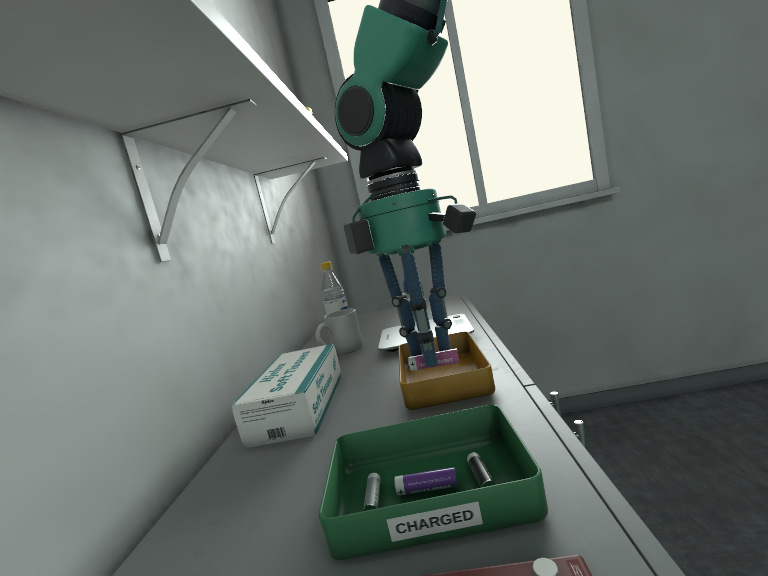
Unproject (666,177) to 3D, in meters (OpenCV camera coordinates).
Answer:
(1.268, -0.496, 1.731)

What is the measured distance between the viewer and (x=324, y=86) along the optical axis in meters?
1.756

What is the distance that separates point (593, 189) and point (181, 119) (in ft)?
5.607

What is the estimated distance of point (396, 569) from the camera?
1.054ft

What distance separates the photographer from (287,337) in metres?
1.027

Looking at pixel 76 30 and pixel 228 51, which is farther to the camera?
pixel 228 51

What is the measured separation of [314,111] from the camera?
69.95 inches

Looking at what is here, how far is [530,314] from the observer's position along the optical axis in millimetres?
1873

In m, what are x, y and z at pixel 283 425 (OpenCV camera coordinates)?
(-0.149, 0.204, 0.572)

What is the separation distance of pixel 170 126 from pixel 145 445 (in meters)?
0.437

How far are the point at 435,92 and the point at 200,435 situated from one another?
5.434ft

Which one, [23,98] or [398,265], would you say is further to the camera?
[398,265]

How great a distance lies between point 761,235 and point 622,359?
2.668 feet

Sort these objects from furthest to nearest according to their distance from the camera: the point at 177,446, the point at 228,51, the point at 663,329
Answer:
1. the point at 663,329
2. the point at 177,446
3. the point at 228,51

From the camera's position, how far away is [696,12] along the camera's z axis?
1616mm

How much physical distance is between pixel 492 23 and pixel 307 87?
0.852 m

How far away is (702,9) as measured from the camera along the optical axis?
5.292 ft

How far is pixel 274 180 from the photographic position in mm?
1191

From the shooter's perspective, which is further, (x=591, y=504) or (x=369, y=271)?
(x=369, y=271)

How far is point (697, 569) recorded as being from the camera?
1063mm

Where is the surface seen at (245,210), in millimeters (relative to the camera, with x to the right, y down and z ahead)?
(-333, -187, 928)

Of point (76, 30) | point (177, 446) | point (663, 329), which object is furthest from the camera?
point (663, 329)

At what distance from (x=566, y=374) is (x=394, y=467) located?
1.725m
